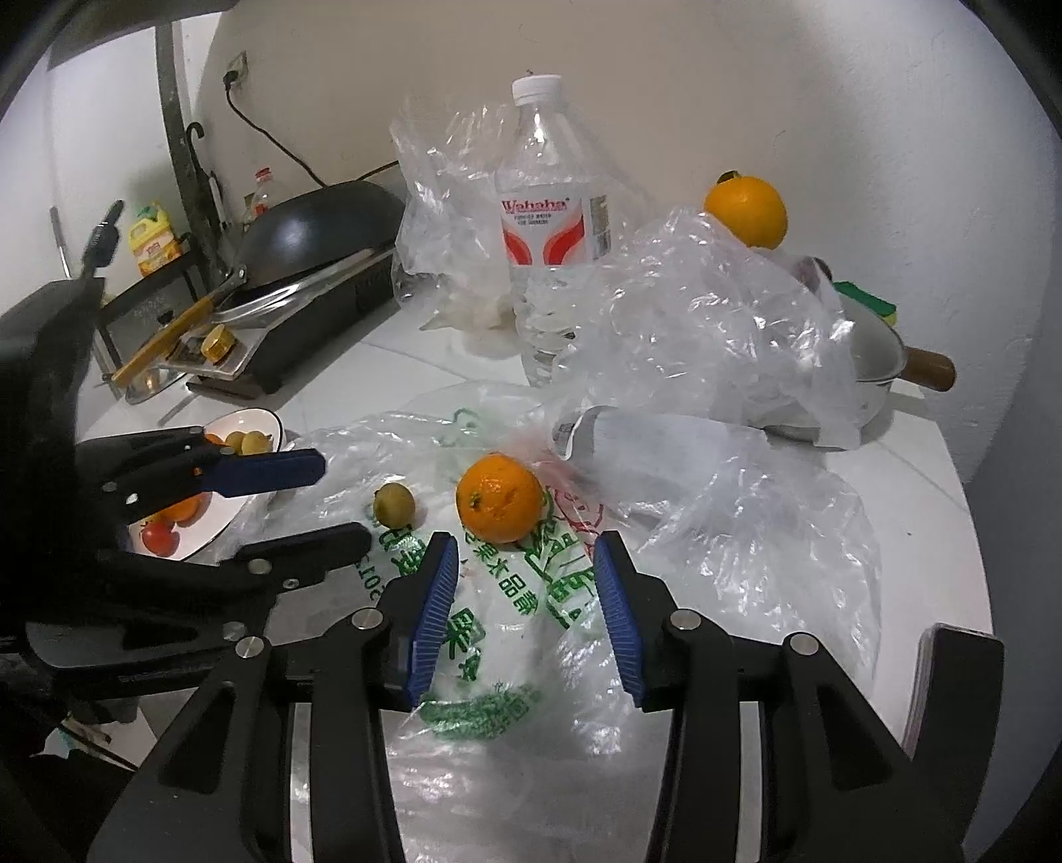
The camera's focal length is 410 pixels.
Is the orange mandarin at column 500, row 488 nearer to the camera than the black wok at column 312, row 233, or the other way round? That would be the orange mandarin.
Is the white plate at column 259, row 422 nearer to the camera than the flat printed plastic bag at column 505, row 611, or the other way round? That would be the flat printed plastic bag.
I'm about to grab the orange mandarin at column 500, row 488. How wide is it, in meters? roughly 0.045 m
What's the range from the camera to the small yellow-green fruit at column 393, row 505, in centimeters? That's 21.9 cm.
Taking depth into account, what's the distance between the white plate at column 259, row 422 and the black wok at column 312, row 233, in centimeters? Roughly 27.9 cm in a straight line.
